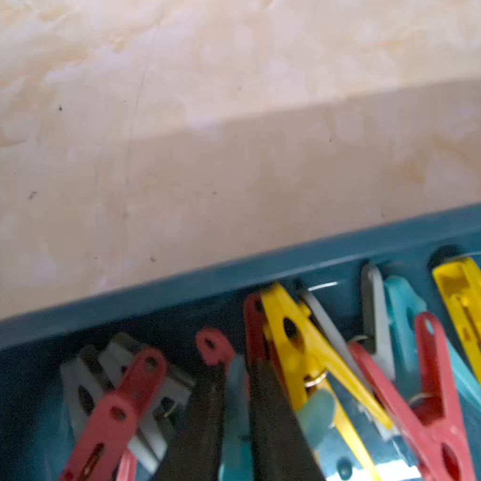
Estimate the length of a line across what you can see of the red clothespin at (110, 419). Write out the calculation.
True span: about 1.3 cm
Edges: (93, 411), (135, 432)
Span in pixels = sqrt((135 - 93)^2 + (432 - 411)^2) = 47 px
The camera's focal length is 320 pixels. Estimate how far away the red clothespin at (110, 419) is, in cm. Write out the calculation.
Depth = focal length * true span / span in pixels = 320 * 1.3 / 47 = 8.9 cm
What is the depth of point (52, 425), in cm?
11.8
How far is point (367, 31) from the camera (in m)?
0.149
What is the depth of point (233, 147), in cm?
14.1
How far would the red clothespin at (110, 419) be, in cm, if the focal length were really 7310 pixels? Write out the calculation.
Depth = focal length * true span / span in pixels = 7310 * 1.3 / 47 = 202.2 cm
